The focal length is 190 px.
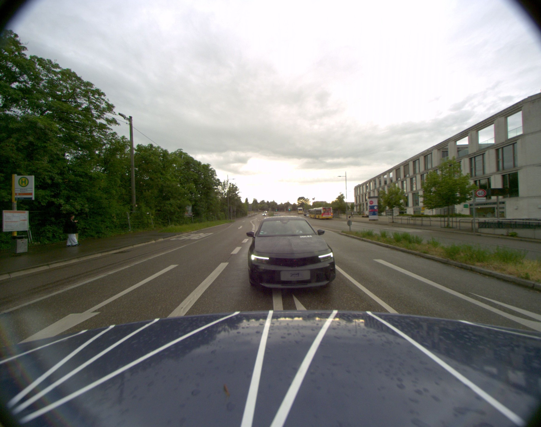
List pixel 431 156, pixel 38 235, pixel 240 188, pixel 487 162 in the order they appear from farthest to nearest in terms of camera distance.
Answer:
pixel 240 188
pixel 431 156
pixel 487 162
pixel 38 235

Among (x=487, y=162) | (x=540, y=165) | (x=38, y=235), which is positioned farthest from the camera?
(x=487, y=162)

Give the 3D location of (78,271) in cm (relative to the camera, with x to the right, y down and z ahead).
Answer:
(-662, 191, 651)

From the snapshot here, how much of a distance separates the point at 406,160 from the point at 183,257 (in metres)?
60.4

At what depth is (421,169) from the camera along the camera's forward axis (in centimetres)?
4416

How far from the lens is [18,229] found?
26.0 feet

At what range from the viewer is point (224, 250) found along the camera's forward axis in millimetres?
9220

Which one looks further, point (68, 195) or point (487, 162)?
point (487, 162)

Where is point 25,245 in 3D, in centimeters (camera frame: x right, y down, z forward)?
(-1023, 125, 790)

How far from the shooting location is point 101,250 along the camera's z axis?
9.45 metres

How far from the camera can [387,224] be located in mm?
23960

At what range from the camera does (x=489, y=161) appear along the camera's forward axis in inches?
1116

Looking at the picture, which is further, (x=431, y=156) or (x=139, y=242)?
(x=431, y=156)

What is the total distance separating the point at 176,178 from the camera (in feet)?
99.2

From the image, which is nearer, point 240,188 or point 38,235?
point 38,235

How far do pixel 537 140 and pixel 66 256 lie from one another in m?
45.1

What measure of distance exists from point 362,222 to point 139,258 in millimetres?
30000

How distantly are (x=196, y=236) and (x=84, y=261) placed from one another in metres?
8.35

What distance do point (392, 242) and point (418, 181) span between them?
159ft

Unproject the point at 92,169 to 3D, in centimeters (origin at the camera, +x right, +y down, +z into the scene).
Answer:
(-1227, -317, 1301)

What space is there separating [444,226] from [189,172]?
3599cm

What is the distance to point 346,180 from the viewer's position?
133 ft

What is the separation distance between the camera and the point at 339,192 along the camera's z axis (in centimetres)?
4788
